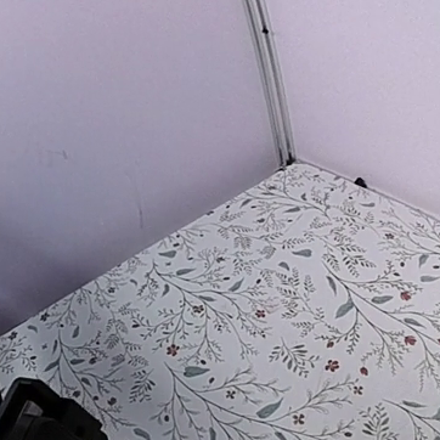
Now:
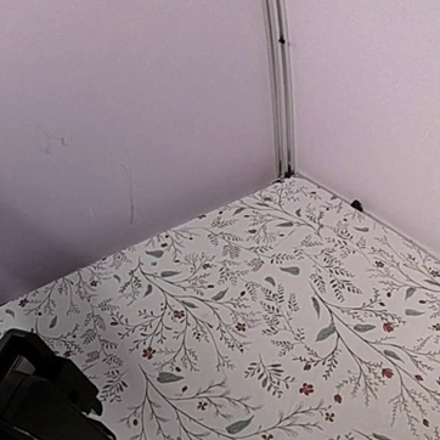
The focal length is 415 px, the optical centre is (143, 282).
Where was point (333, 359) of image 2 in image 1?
[355, 333]
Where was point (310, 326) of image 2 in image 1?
[328, 304]
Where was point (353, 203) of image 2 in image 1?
[356, 181]
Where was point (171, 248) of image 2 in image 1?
[184, 247]
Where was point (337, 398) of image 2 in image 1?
[363, 370]
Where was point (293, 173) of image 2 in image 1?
[294, 159]
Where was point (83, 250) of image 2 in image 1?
[97, 260]
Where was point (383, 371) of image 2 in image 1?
[406, 339]
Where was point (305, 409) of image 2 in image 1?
[333, 385]
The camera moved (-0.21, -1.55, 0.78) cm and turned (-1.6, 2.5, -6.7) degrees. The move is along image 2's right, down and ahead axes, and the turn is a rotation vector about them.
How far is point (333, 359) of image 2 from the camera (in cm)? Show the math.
In image 1: (355, 333)
Lens distortion: too large to triangulate
Estimated depth ≈ 46.7 cm
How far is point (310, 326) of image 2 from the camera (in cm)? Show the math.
In image 1: (328, 304)
Lens distortion: too large to triangulate
Estimated depth ≈ 51.3 cm
